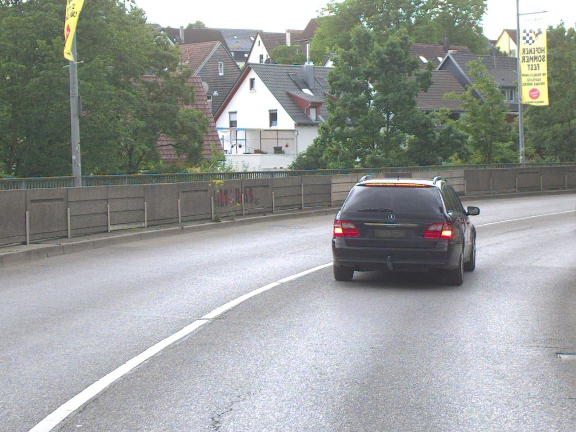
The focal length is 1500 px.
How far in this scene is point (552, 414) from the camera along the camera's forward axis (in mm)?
9879

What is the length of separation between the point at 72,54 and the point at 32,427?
28.6 metres

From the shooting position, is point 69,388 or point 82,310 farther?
point 82,310

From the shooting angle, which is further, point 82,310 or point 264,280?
point 264,280

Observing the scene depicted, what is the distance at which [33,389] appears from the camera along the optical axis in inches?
415

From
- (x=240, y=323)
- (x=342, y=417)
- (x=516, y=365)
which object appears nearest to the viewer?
(x=342, y=417)

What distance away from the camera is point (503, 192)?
53.7 metres

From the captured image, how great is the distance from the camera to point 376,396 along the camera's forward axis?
1054 cm

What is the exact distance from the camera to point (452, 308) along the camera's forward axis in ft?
57.1

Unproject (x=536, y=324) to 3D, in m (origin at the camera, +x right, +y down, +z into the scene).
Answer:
(2.61, 1.13, 15.80)

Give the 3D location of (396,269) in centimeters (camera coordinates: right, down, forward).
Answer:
(142, 70, 1979)

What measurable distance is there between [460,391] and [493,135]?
61.0 meters

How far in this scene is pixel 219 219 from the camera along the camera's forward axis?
34.4 metres

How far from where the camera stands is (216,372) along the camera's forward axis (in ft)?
37.8

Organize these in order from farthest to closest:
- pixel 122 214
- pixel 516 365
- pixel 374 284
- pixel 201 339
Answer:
1. pixel 122 214
2. pixel 374 284
3. pixel 201 339
4. pixel 516 365

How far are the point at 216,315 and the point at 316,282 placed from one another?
500 cm

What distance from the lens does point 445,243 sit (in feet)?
64.5

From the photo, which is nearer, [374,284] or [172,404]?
[172,404]

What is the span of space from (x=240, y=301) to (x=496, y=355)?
5232 mm

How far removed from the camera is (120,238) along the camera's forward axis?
27.4 metres

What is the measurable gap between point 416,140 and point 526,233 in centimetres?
2831

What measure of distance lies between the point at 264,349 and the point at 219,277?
8070 mm

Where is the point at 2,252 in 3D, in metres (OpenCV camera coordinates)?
(-4.17, 0.53, 21.97)
